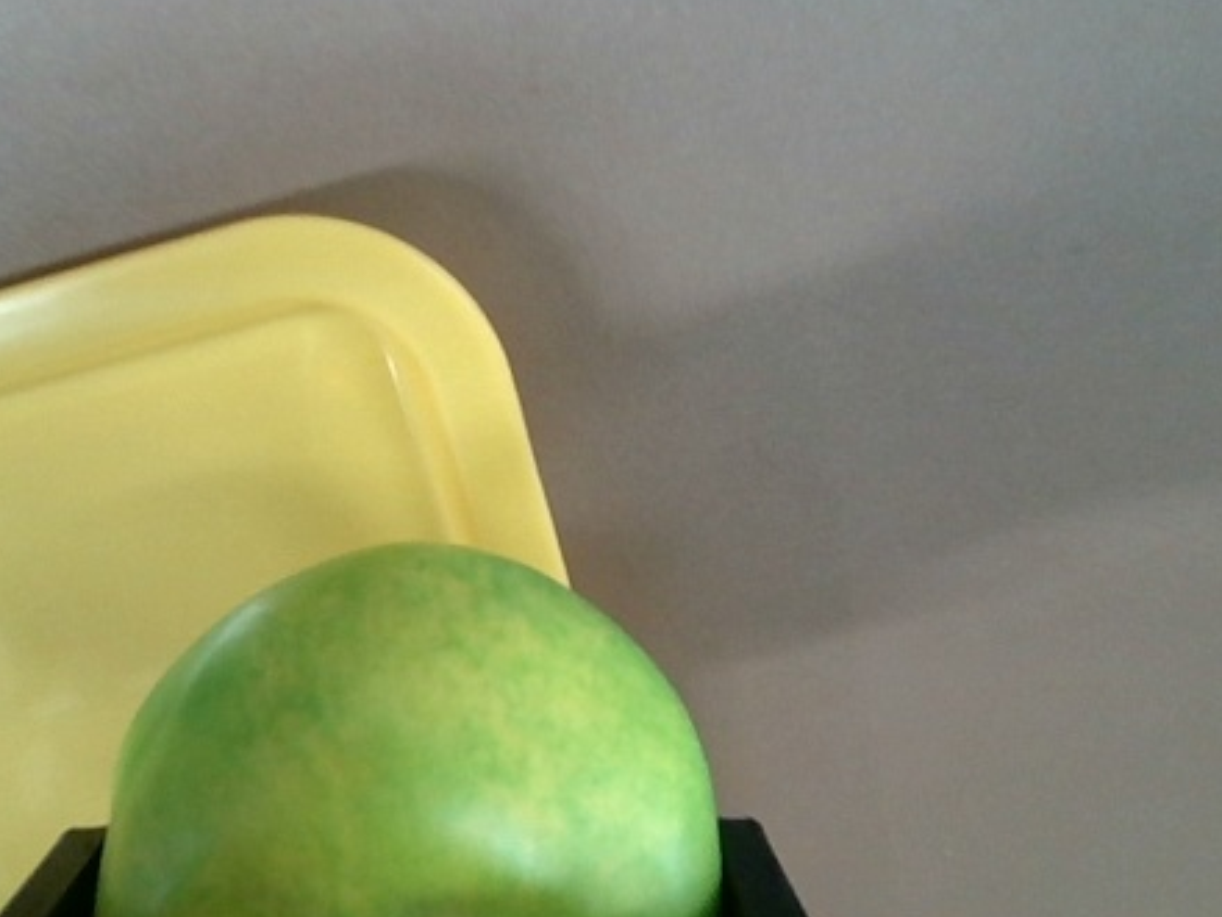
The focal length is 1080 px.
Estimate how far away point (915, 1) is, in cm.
18.9
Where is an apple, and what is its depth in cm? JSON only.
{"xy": [412, 851], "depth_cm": 11.3}
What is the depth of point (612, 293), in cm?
21.1
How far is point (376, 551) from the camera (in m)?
0.139
